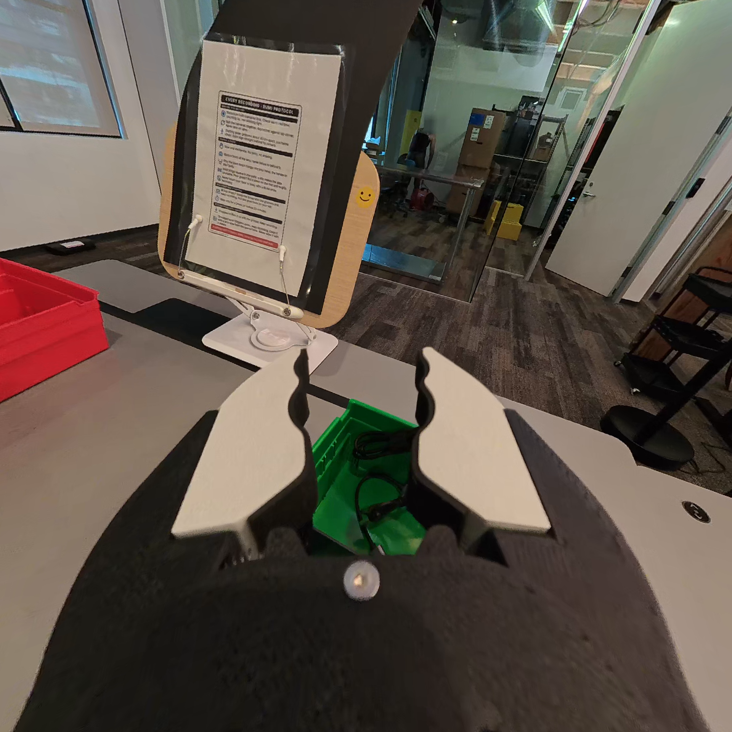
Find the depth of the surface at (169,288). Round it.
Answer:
72 centimeters
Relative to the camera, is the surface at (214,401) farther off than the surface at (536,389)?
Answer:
no
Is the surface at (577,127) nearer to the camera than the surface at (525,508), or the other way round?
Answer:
the surface at (525,508)
